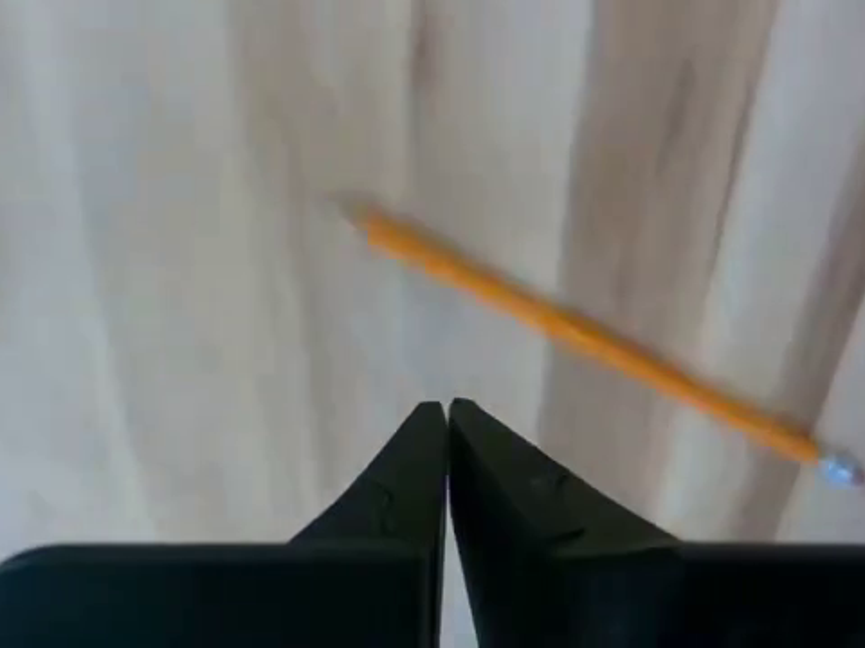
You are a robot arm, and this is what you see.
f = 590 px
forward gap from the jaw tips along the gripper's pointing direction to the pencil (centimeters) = 6.2
